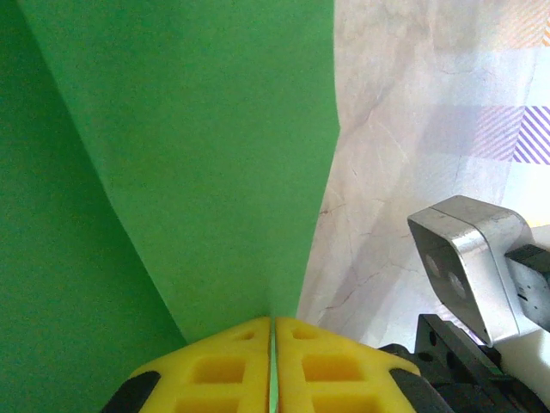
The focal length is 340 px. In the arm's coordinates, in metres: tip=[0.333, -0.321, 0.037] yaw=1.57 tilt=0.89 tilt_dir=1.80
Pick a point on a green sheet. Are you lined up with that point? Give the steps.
Green sheet: at (201, 105)
Going straight down, the gripper lands at: (242, 319)
Error right in the image ~ -0.007 m
Error up in the image ~ 0.061 m
Image right, in the arm's axes = (cos(yaw), sin(yaw)) = (cos(1.57), sin(1.57)) = (0.001, 1.000)
Image up, in the arm's axes = (-sin(yaw), cos(yaw)) = (-1.000, 0.001)
Move = error right * image right + error up * image up = -0.007 * (0.001, 1.000) + 0.061 * (-1.000, 0.001) = (-0.061, -0.007) m
Target = tip + move = (0.333, -0.321) + (-0.061, -0.007) = (0.272, -0.328) m
Distance to move = sqrt((-0.061)**2 + (-0.007)**2) = 0.061 m
Lined up (within 0.02 m)? 0.061 >= 0.02, so no
